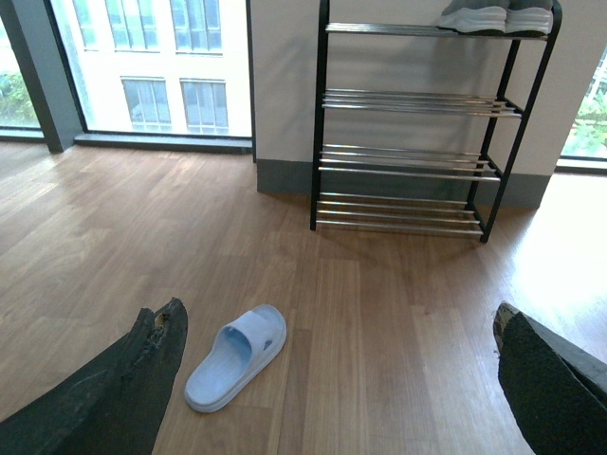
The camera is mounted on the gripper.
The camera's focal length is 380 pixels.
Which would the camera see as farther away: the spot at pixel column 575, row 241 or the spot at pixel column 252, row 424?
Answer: the spot at pixel column 575, row 241
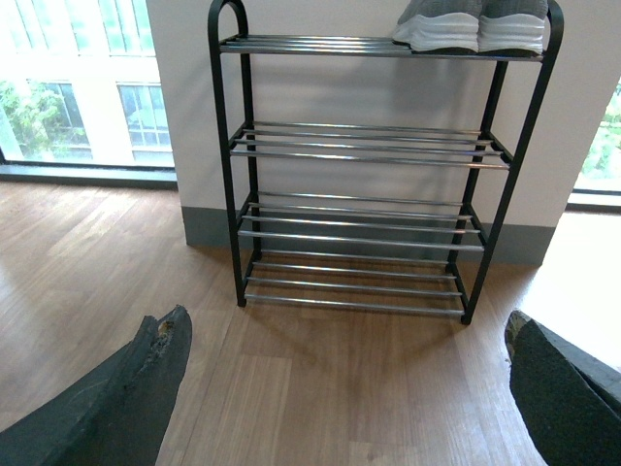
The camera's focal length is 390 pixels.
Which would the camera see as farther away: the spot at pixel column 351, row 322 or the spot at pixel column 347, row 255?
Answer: the spot at pixel column 347, row 255
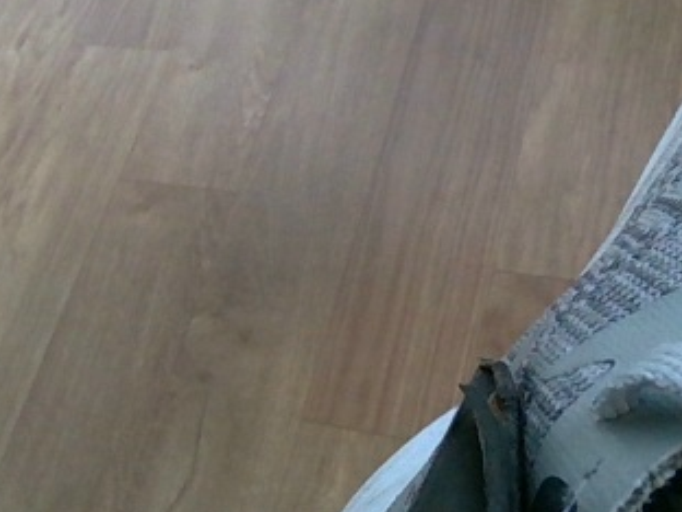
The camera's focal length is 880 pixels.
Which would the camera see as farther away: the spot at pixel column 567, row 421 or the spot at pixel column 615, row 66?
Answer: the spot at pixel column 615, row 66
